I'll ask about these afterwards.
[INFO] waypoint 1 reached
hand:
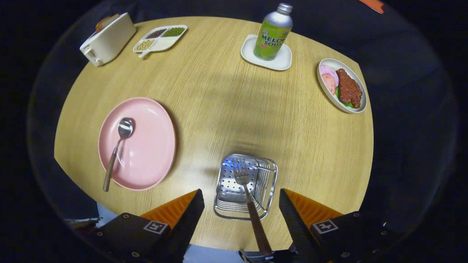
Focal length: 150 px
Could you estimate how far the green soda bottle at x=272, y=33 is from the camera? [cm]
22.3 centimetres
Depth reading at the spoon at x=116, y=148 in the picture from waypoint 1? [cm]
24.7 centimetres
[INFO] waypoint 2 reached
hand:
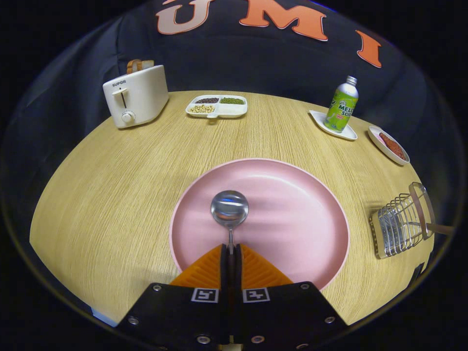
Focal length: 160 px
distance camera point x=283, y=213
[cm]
18.4 centimetres
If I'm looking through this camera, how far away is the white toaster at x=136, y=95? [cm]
25.4 centimetres
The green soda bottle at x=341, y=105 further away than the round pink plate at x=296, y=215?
yes
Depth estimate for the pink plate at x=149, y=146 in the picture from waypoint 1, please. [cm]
25.9 centimetres
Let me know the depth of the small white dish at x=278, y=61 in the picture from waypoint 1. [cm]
32.7 centimetres
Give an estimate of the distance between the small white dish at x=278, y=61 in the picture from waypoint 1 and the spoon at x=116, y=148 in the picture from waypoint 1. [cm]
45.4 centimetres
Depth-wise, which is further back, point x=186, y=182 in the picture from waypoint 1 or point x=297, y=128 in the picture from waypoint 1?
point x=297, y=128 in the picture from waypoint 1
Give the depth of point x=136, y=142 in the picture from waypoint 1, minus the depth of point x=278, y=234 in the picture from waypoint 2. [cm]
9.5 centimetres
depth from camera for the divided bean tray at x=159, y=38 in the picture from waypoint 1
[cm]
30.8 centimetres
